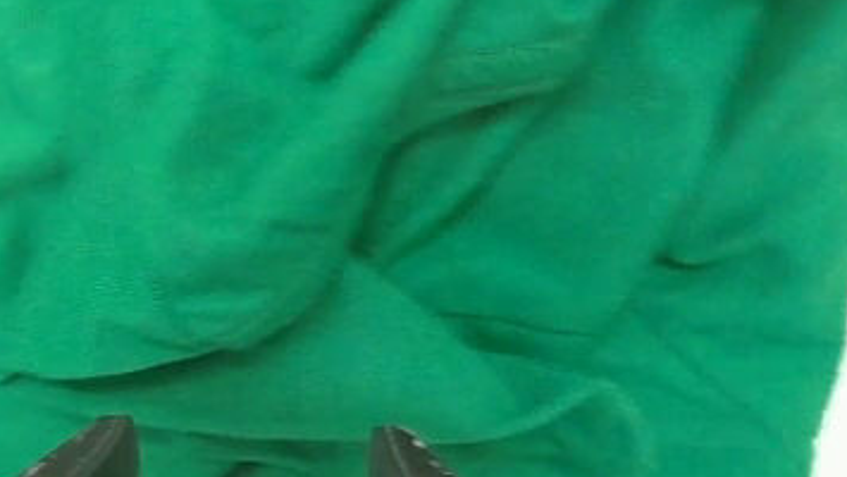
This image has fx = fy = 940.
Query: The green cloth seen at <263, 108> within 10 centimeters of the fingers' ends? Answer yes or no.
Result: Yes.
